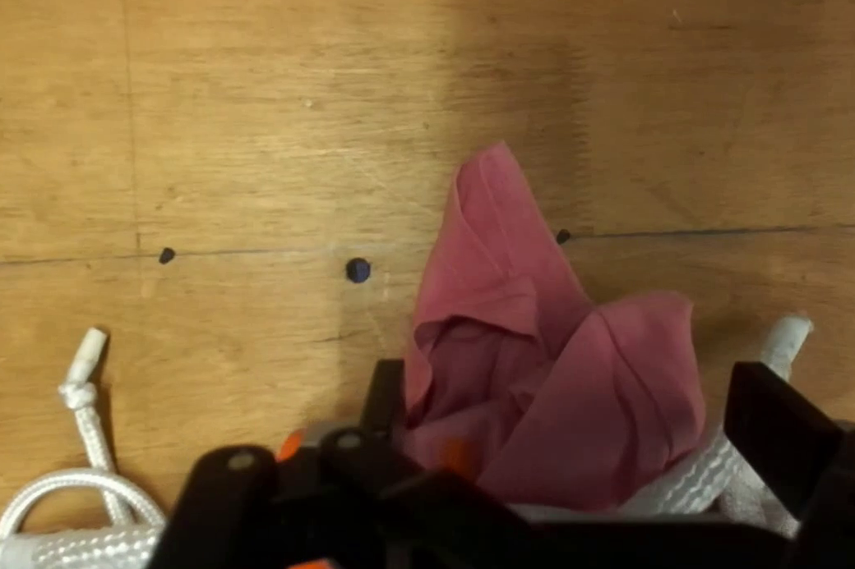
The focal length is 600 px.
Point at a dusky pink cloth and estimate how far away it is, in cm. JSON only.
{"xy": [575, 428], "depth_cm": 17.2}
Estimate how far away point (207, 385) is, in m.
0.222
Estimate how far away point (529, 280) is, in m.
0.207
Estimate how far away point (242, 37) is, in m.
0.221
